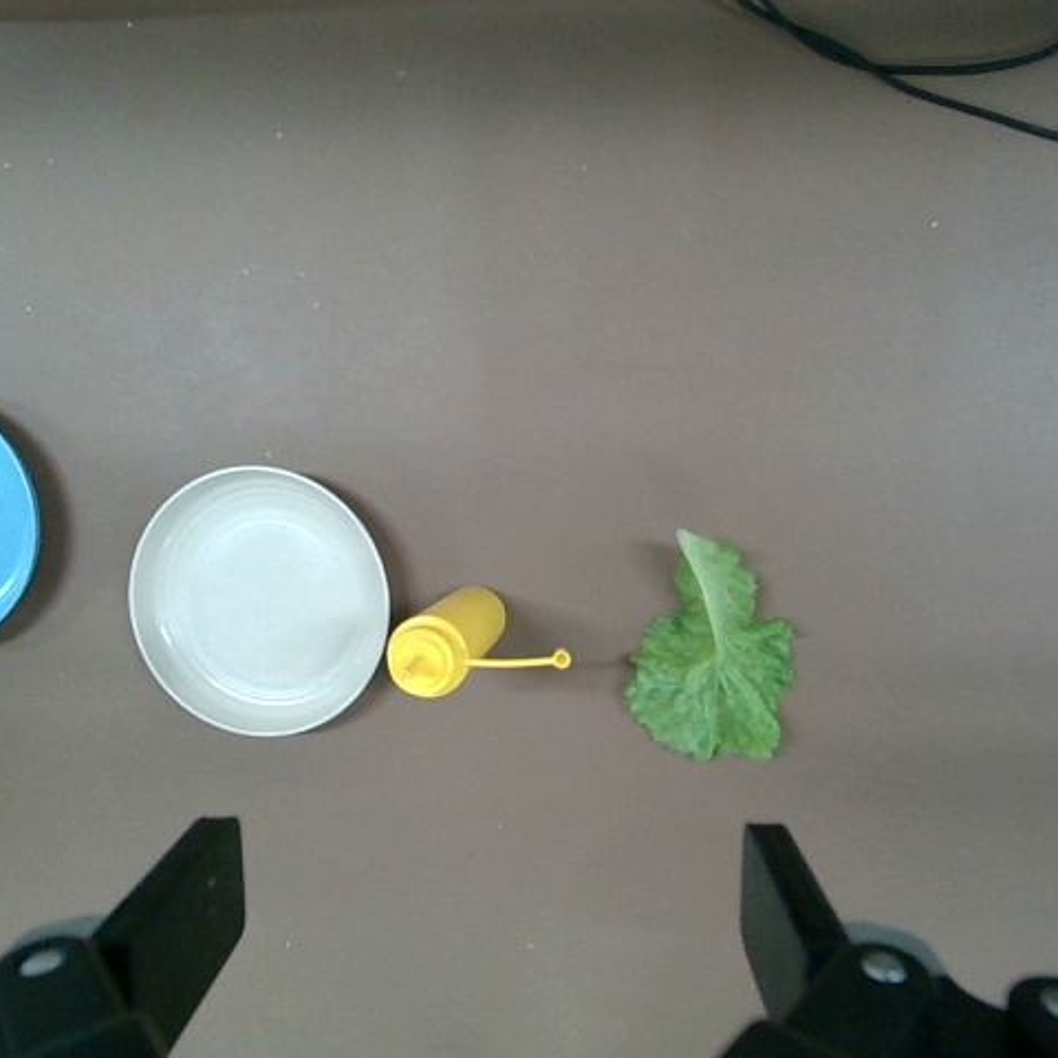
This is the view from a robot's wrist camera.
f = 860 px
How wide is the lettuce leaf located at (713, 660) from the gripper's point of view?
10.7 cm

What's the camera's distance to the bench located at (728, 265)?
58.7 cm

